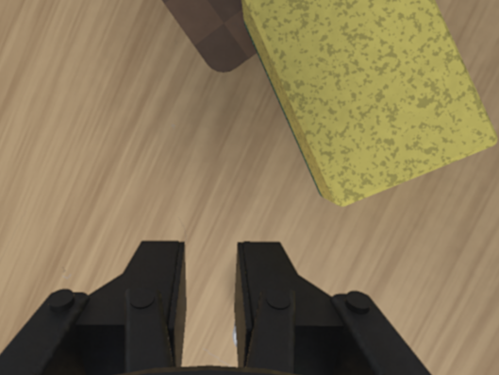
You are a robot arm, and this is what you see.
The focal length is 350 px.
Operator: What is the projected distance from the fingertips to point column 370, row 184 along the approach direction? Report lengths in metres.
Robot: I'd say 0.052 m.
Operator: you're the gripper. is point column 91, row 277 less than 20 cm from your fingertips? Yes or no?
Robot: yes
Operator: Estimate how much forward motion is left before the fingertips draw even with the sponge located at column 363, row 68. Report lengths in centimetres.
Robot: 7.1 cm forward.
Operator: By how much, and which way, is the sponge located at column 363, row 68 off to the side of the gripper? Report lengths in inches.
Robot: 2.4 in to the right or so.
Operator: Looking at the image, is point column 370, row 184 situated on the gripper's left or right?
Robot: Right.
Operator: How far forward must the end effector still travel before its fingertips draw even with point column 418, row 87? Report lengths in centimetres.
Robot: I'd say 6.5 cm.
